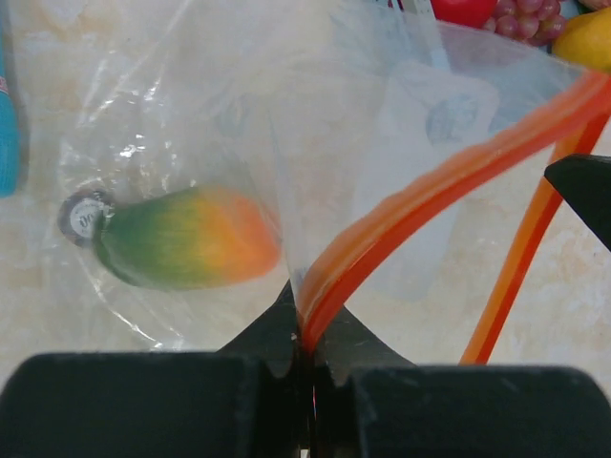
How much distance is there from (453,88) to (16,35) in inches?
12.77

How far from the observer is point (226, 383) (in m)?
0.03

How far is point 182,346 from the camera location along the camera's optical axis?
0.30m

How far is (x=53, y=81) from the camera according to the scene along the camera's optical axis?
10.75 inches

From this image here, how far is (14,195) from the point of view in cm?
26.9

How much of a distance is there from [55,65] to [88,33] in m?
0.03

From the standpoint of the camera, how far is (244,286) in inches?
12.28

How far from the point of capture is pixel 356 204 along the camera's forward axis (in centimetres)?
33.4

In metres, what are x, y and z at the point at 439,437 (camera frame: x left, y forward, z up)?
(-0.010, 0.030, -0.016)

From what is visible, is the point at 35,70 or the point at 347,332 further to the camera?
the point at 35,70

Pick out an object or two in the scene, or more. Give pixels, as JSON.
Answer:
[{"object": "zipper", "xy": [463, 175]}]

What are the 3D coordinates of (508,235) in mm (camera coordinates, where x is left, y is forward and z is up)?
(-186, 375, -6)

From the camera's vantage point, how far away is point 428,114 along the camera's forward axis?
0.35 m

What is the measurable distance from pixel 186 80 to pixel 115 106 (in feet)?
0.17

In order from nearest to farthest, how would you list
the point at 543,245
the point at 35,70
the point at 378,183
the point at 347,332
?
the point at 347,332 < the point at 35,70 < the point at 378,183 < the point at 543,245

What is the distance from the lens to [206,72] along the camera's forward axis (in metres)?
0.30

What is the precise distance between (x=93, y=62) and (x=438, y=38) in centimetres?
26.5

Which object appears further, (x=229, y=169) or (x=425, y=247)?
(x=425, y=247)
